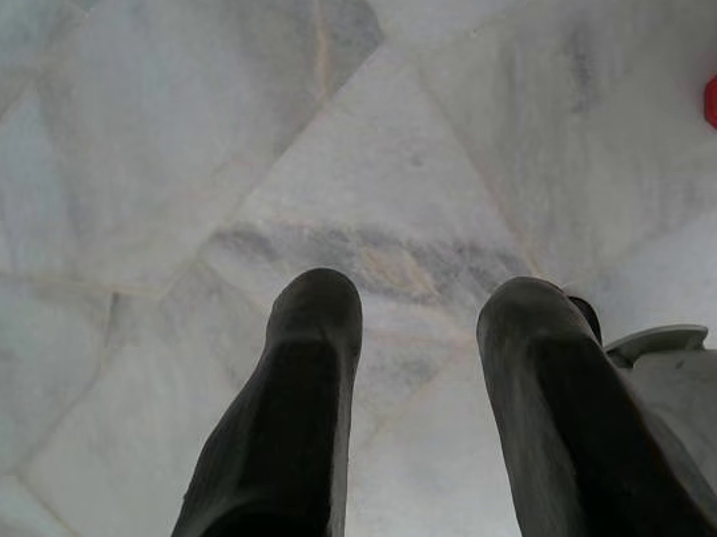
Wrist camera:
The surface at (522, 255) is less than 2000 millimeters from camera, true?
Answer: Yes.
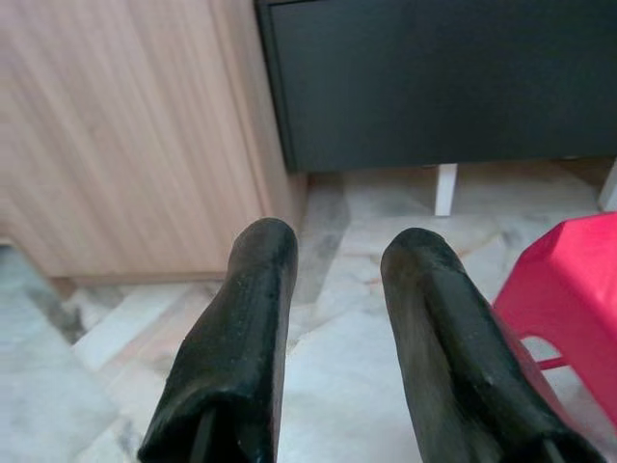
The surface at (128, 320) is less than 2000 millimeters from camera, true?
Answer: Yes.
